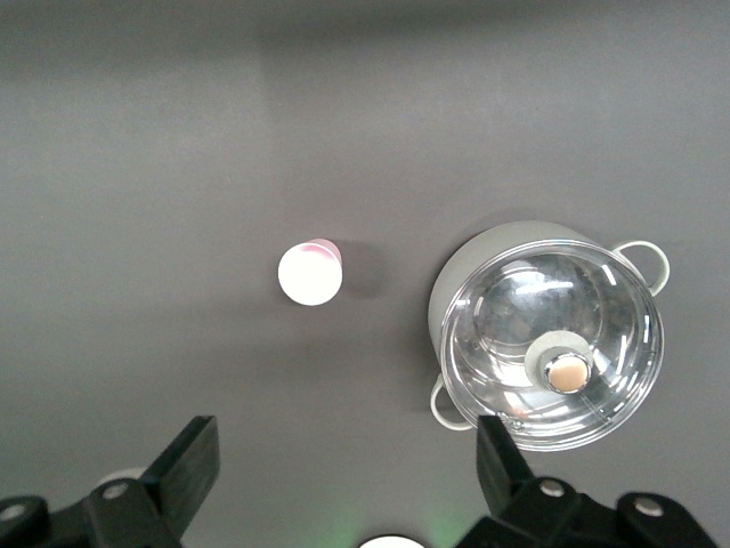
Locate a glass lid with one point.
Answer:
[548, 332]

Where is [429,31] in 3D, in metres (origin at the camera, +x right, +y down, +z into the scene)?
(0.074, -0.296, 0.531)

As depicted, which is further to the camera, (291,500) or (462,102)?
(291,500)

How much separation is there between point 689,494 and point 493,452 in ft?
2.541

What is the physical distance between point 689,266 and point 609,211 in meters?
0.137

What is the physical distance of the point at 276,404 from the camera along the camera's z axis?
67.0 centimetres

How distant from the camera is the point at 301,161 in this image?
576mm

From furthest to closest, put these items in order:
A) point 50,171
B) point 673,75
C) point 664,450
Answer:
1. point 664,450
2. point 50,171
3. point 673,75

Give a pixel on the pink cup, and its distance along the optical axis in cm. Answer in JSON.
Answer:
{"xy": [308, 271], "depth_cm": 52.7}

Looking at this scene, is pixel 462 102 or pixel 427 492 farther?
pixel 427 492

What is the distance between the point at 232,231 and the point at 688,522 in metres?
0.583

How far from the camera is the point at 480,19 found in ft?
1.724

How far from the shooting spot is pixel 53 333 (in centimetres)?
65.6

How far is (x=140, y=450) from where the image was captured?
2.302ft

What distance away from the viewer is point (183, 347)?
652mm

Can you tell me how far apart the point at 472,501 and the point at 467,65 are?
0.641 metres

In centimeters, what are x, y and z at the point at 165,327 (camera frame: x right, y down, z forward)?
(-29.6, 7.5, 64.5)

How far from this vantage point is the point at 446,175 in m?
0.573

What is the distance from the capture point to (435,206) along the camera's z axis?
0.584 metres
